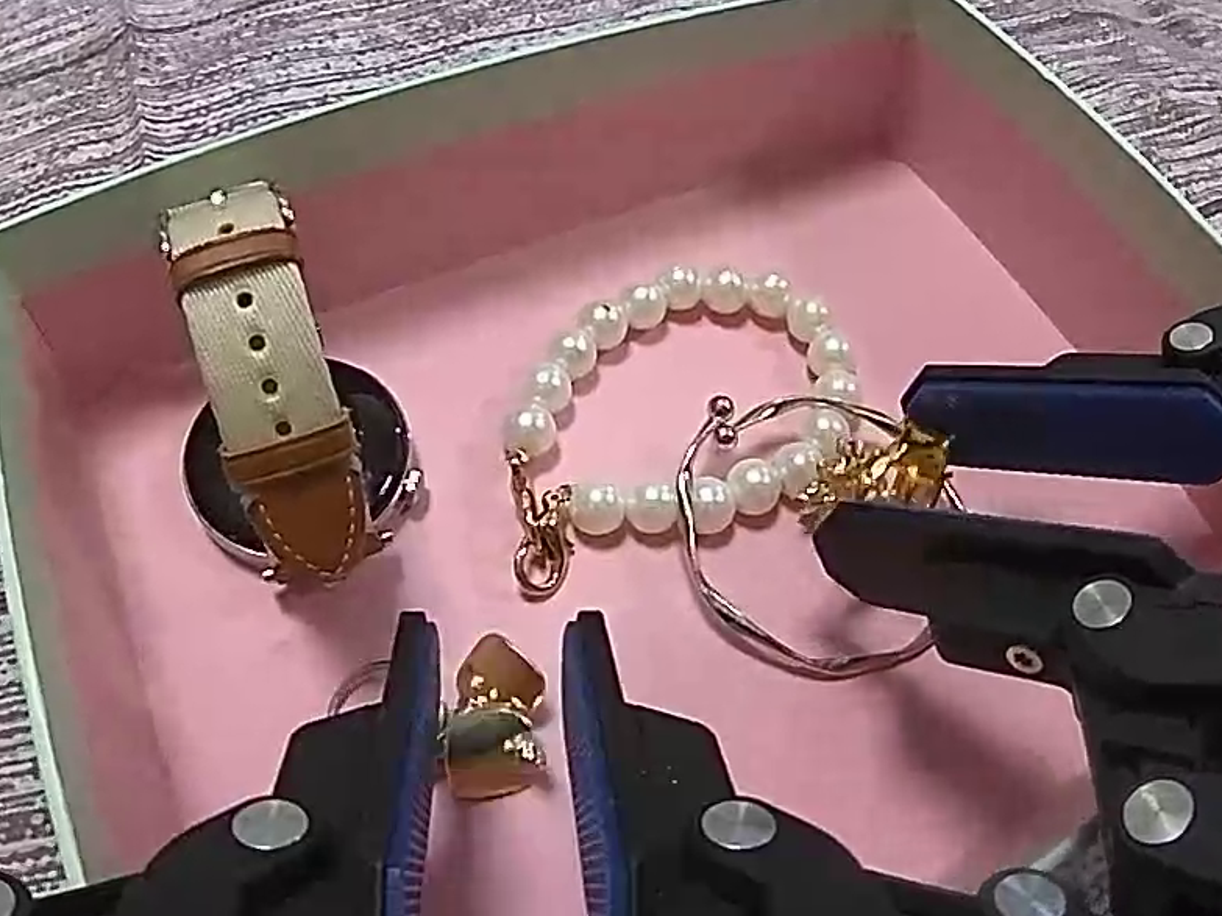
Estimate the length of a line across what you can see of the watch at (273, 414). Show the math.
True span ≈ 5.5 cm
Opposite edges: (165, 215), (355, 566)
Span in the image = √((355 - 165)² + (566 - 215)²) = 399 px
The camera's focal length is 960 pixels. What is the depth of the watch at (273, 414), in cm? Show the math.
Depth = focal length · true span / span in the image = 960 · 5.5 / 399 = 13.2 cm
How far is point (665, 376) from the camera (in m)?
0.180
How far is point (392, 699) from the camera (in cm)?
10.3
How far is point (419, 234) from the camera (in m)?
0.181
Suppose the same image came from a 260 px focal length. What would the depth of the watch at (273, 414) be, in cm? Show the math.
Depth = focal length · true span / span in the image = 260 · 5.5 / 399 = 3.6 cm
